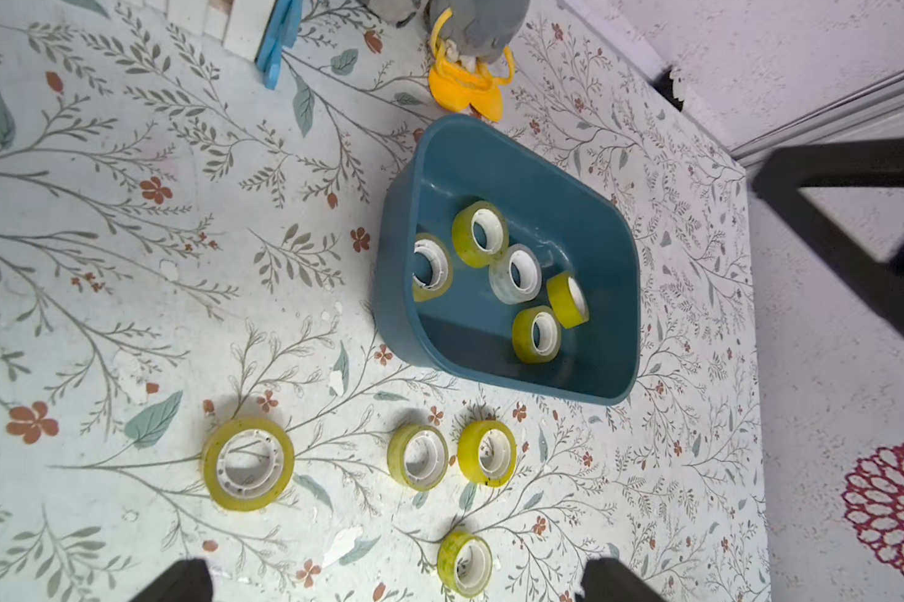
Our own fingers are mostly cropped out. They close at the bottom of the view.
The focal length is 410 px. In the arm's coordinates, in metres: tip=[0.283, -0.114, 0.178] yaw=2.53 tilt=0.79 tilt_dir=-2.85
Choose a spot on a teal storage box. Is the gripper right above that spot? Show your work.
Teal storage box: at (606, 338)
Where the gripper would land: (248, 471)
Error right in the picture: about 0.313 m
Error up in the picture: about 0.092 m
Picture right, in the arm's axes = (cos(yaw), sin(yaw)) = (cos(2.53), sin(2.53)) = (-0.819, 0.574)
Picture up, in the arm's axes = (-sin(yaw), cos(yaw)) = (-0.574, -0.819)
Move = error right * picture right + error up * picture up = 0.313 * (-0.819, 0.574) + 0.092 * (-0.574, -0.819) = (-0.309, 0.104) m
Target = tip + move = (0.283, -0.114) + (-0.309, 0.104) = (-0.026, -0.010) m
Length of the move = sqrt((-0.309)^2 + 0.104^2) = 0.326 m
Lined up (within 0.02 m)? 0.326 >= 0.02, so no
